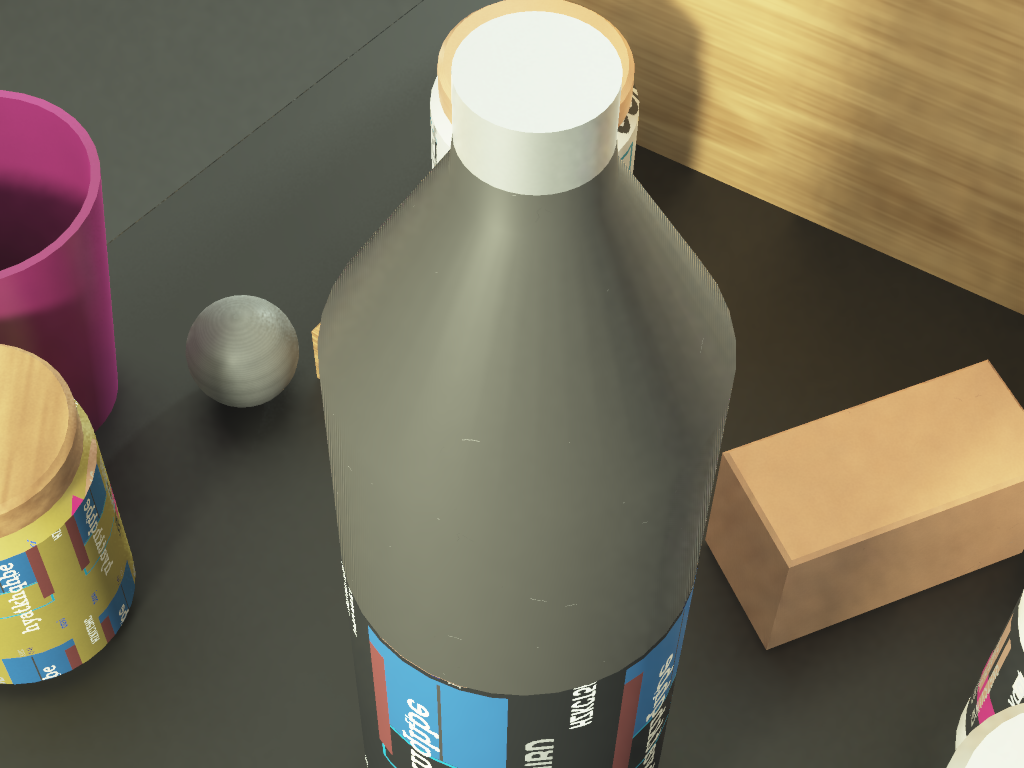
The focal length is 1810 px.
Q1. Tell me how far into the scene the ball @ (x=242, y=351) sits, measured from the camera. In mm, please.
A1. About 623 millimeters

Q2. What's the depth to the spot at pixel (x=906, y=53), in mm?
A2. About 622 millimeters

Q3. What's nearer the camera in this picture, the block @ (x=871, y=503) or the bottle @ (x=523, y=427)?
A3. The bottle

